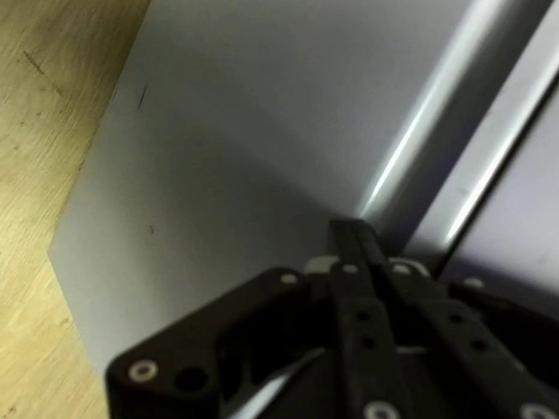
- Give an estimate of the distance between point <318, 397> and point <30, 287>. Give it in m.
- 0.484 meters.
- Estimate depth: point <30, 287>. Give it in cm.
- 47.4 centimeters.
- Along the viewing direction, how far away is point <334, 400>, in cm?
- 8.1 centimeters.
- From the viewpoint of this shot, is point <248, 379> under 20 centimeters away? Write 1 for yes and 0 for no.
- 1
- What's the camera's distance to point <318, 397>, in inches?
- 3.2 inches.
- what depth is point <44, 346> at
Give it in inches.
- 20.4 inches.
